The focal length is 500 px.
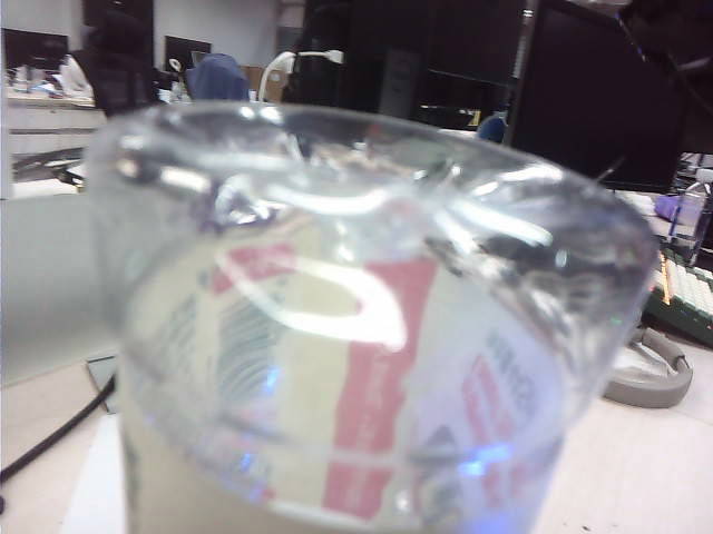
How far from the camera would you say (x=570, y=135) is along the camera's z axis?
111.4 cm

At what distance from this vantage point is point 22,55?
387.9 cm

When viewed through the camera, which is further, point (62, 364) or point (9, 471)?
point (62, 364)

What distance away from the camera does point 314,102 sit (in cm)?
91.6

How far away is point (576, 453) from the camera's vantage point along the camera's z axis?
0.437m

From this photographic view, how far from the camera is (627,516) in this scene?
1.222 feet

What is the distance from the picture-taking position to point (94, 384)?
456 mm

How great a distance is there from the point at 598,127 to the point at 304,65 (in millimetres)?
688

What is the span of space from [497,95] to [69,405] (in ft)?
3.900

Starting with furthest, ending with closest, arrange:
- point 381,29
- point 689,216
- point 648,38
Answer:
point 689,216
point 381,29
point 648,38

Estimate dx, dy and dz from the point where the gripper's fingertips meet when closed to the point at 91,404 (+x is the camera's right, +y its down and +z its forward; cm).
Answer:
(-21.8, 7.5, 32.7)

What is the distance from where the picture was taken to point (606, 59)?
3.653 feet

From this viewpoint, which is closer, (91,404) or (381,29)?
(91,404)

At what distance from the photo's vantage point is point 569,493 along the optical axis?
389mm

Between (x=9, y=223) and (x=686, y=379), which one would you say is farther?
(x=686, y=379)

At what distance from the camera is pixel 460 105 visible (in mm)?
1199

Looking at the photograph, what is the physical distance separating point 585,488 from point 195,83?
3.248 m

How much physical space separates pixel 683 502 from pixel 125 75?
203.9 cm

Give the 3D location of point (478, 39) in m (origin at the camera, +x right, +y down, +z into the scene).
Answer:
(0.258, -0.526, 1.167)

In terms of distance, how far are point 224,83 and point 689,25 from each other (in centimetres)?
320.3

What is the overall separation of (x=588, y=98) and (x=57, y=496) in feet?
3.831

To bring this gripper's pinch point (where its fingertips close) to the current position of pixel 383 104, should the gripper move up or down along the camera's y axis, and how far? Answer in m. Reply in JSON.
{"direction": "up", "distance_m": 0.339}

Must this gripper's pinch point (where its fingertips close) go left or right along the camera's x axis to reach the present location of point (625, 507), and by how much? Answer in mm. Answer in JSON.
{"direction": "right", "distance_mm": 204}

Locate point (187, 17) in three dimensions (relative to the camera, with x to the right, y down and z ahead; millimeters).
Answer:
(-1774, -2502, 5058)

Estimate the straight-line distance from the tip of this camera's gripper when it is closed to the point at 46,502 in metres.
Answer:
0.328

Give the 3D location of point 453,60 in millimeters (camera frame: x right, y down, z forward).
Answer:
(193, -456, 1112)

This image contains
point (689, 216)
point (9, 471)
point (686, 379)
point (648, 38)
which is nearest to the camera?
point (648, 38)
